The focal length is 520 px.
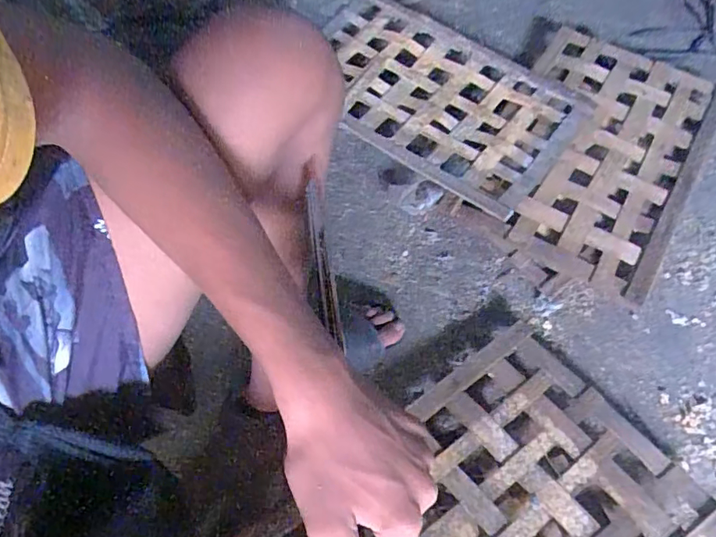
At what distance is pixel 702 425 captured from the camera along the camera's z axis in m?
0.727

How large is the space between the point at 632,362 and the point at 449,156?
0.438 metres

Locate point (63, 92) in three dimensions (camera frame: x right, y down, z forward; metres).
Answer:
(-0.203, -0.121, 0.362)

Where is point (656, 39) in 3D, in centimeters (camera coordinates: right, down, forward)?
(60.3, -46.1, 110.5)

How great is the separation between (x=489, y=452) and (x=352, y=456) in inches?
17.51

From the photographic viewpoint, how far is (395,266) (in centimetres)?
86.6

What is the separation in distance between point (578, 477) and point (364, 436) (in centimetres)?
48.2

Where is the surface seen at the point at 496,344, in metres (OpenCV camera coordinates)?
(0.203, 0.112, 0.767)

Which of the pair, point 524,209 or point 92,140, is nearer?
point 92,140

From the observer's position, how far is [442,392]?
73.2cm

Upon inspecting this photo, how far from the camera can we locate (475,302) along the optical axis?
2.706 feet

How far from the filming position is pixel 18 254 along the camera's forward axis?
35.2 centimetres

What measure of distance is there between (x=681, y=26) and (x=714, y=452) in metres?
0.906

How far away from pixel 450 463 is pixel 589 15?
3.424 feet

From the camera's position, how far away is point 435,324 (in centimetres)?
80.5

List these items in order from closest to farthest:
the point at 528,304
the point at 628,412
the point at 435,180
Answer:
the point at 628,412 → the point at 528,304 → the point at 435,180

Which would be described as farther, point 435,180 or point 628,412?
point 435,180

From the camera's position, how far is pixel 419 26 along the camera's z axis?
3.390ft

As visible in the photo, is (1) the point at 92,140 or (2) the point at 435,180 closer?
(1) the point at 92,140

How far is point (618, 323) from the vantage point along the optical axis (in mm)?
805

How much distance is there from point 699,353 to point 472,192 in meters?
0.415

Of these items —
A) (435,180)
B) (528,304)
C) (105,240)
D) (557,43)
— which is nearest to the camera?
(105,240)

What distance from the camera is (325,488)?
11.36 inches
